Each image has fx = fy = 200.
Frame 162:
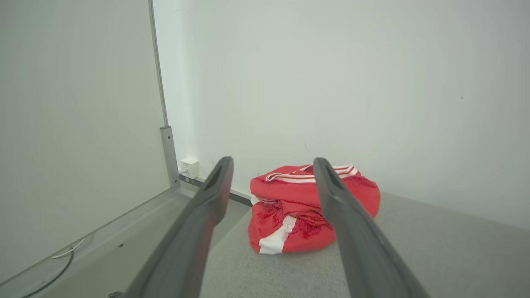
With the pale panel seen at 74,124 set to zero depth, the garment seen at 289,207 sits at -280 mm.
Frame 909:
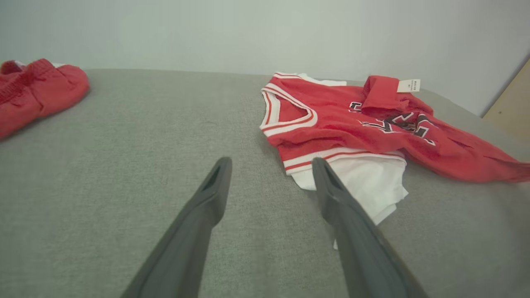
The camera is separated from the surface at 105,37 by 505 mm.
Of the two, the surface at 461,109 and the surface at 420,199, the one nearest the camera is the surface at 420,199.
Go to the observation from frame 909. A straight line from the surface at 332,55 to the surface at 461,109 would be 391 mm long.
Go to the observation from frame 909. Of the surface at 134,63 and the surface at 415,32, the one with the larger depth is the surface at 415,32.
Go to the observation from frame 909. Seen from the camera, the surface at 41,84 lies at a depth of 253 mm.
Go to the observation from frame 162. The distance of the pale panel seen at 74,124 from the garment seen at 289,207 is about 712 mm.
